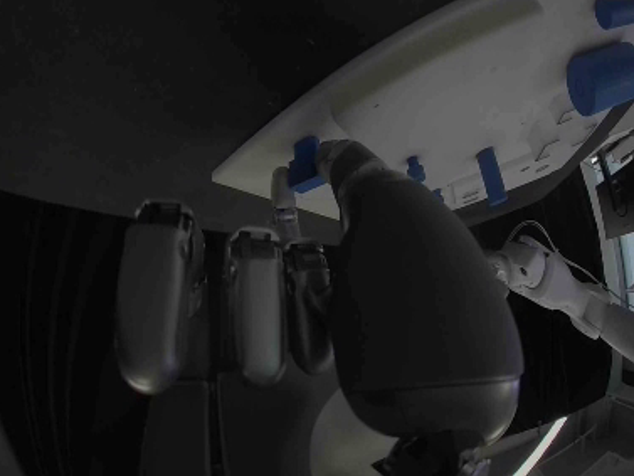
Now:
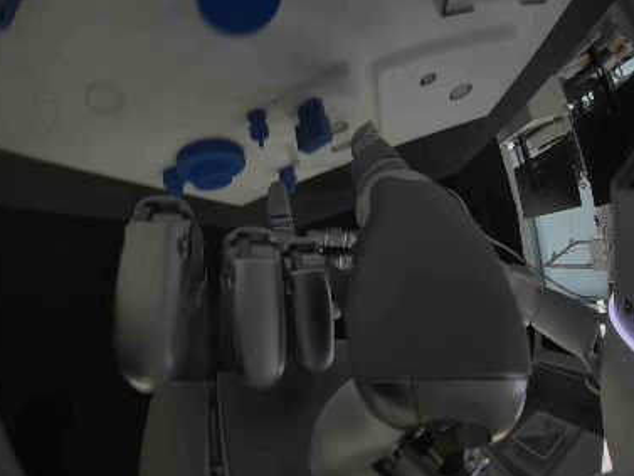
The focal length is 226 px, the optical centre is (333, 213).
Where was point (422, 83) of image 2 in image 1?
[522, 170]
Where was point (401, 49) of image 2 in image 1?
[513, 160]
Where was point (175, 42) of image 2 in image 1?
[438, 177]
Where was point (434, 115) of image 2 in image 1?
[526, 179]
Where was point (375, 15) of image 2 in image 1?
[506, 154]
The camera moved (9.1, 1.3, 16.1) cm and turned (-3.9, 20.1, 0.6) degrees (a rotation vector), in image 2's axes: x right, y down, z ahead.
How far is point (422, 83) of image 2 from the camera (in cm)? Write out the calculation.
Same point in image 1: (522, 170)
Lens distortion: too large to triangulate
Depth ≈ 15.8 cm
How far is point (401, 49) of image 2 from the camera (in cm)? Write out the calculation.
Same point in image 1: (513, 160)
Lens distortion: too large to triangulate
Depth ≈ 13.0 cm
